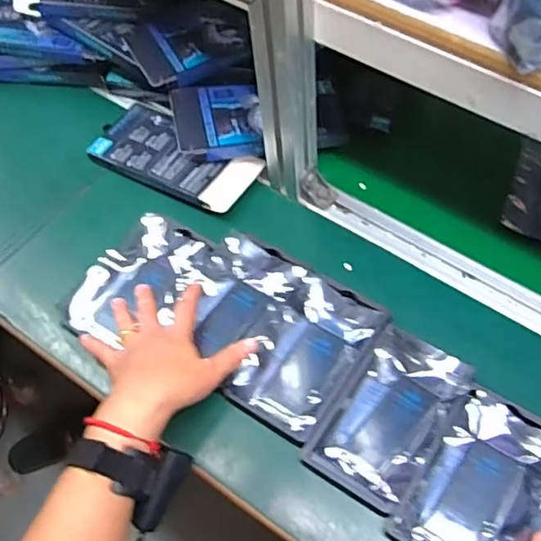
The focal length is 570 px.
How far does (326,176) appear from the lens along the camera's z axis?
0.675 metres

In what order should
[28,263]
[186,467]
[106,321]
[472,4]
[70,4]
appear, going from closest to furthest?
[472,4], [186,467], [106,321], [28,263], [70,4]

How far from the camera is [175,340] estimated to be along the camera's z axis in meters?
0.506

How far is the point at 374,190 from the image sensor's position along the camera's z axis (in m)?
0.665

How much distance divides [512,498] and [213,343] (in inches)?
12.04

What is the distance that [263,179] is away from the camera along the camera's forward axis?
669mm

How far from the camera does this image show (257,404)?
52.3 centimetres

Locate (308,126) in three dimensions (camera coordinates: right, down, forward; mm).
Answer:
(39, -143, 595)

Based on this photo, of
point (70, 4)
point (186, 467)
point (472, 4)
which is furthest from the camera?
point (70, 4)

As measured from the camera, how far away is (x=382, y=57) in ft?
1.635

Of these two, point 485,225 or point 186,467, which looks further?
point 485,225

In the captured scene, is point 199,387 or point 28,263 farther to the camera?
point 28,263

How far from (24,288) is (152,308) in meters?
0.154

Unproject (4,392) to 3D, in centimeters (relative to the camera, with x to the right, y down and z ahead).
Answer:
(-56.8, 26.3, 123.8)

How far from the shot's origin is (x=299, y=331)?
560 millimetres

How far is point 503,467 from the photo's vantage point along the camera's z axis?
1.566 feet

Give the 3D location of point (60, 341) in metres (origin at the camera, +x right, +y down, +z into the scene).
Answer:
(-0.206, 0.071, 0.573)

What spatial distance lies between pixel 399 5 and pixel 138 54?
0.341 meters

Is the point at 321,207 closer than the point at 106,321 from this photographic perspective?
No

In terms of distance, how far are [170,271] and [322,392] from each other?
0.679 feet

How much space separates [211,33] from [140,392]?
0.450 m

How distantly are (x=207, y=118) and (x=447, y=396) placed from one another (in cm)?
39.8

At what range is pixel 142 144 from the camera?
27.06 inches
